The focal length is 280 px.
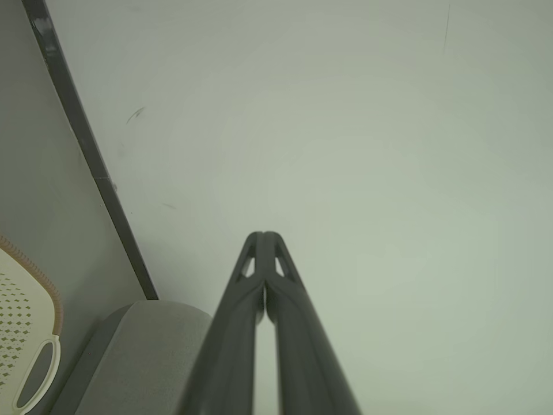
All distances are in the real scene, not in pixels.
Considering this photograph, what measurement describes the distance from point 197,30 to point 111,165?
1.379 feet

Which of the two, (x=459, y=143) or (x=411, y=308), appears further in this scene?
(x=411, y=308)

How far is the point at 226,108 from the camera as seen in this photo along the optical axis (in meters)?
0.704

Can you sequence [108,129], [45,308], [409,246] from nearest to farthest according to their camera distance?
[45,308] < [108,129] < [409,246]

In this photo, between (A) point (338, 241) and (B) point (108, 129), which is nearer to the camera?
(B) point (108, 129)

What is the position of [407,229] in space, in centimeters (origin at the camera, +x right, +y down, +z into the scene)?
(39.5, 6.8, 84.3)

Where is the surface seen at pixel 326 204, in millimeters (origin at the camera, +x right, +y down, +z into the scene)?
(147, -7, 818)

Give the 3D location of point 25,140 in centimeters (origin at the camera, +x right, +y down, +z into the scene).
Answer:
(-55.3, -14.8, 58.4)

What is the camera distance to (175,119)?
2.338 feet

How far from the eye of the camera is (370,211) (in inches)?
32.36

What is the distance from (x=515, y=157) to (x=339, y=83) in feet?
1.700

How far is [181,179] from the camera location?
785 mm

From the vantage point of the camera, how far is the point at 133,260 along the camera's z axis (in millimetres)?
910

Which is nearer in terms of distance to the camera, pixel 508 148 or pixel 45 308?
pixel 45 308

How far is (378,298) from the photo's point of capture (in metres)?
0.963

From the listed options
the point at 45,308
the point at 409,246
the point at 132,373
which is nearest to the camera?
the point at 45,308

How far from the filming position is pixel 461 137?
0.729 m

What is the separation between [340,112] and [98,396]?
86.0 centimetres

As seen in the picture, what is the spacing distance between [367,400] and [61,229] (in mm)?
1393

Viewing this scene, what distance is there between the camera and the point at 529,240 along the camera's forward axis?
84.3 cm

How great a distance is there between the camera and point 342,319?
101.1cm

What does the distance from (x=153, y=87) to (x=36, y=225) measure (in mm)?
422

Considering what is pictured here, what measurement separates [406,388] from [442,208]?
893 mm
